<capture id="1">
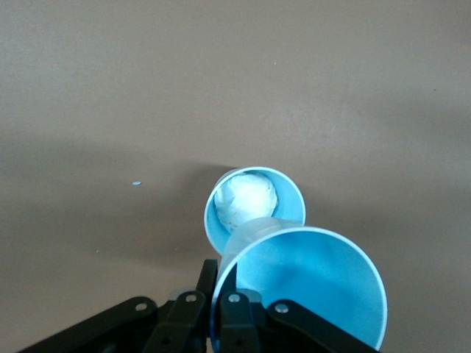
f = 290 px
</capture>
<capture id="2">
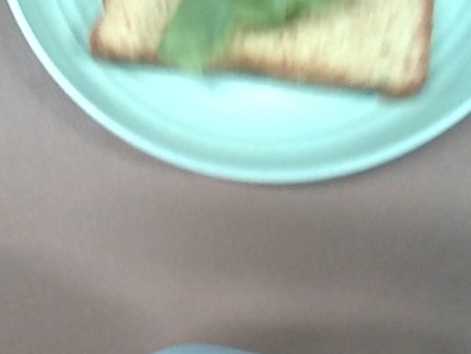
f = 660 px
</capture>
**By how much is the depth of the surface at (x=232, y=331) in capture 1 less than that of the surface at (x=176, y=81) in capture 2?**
6.3 inches

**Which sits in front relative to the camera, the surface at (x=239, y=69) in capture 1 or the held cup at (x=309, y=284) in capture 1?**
The held cup at (x=309, y=284) in capture 1

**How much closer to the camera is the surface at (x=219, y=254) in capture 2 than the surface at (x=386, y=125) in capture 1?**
1.6 inches

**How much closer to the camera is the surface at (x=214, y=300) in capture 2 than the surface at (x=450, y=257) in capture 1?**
2.8 inches

